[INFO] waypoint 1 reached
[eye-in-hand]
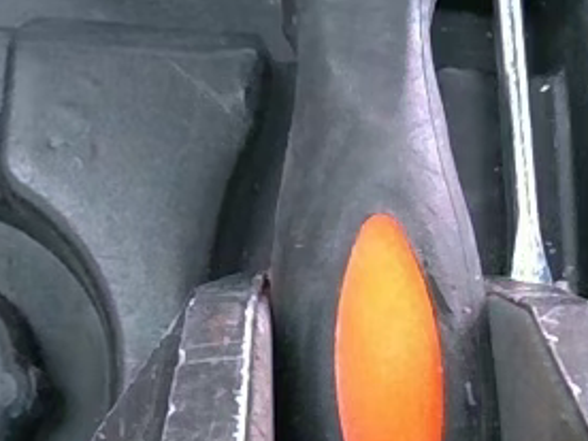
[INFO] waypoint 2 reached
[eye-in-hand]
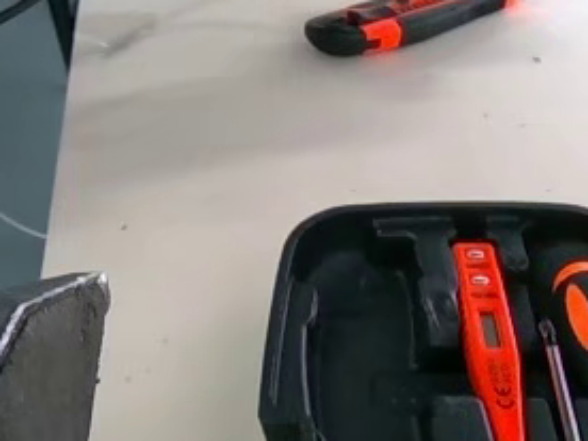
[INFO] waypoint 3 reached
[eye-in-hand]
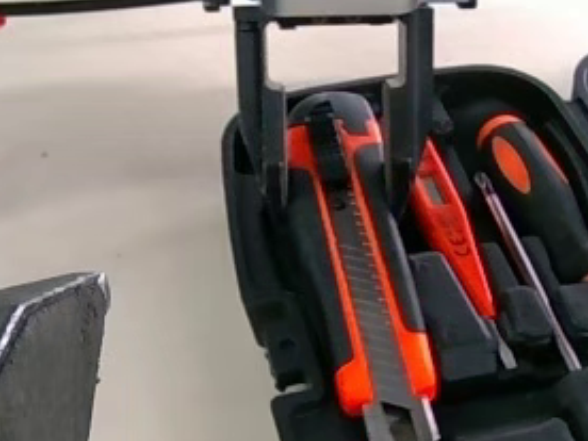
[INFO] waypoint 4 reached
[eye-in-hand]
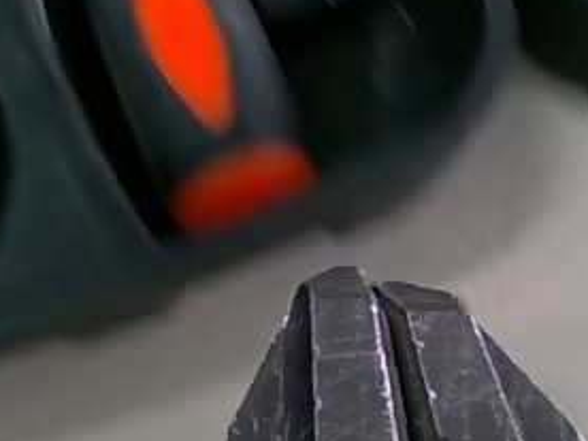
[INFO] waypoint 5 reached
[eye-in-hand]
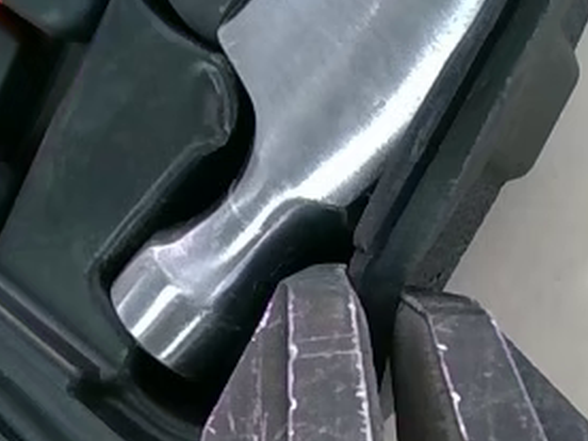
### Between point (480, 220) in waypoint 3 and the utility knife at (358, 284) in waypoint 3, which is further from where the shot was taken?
Point (480, 220) in waypoint 3

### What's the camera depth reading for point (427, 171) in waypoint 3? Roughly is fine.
About 0.31 meters

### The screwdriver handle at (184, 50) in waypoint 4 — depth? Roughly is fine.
About 0.13 meters

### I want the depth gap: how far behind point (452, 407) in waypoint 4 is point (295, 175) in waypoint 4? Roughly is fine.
About 0.05 meters

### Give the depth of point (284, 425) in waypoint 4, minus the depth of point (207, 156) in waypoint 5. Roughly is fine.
-0.06 meters

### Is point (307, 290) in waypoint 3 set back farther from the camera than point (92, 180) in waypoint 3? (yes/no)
No

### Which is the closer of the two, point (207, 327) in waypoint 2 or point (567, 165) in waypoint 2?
Point (207, 327) in waypoint 2

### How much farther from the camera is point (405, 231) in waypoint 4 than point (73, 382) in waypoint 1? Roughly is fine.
0.03 meters

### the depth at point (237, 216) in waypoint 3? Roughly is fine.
About 0.29 meters

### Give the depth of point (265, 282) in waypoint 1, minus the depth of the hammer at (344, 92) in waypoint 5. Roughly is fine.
-0.02 meters

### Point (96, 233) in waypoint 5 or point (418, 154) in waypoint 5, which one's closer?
Point (418, 154) in waypoint 5

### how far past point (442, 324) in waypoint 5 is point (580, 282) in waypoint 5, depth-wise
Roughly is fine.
About 0.03 meters

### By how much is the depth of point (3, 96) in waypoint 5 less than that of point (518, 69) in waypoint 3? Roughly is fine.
0.22 meters

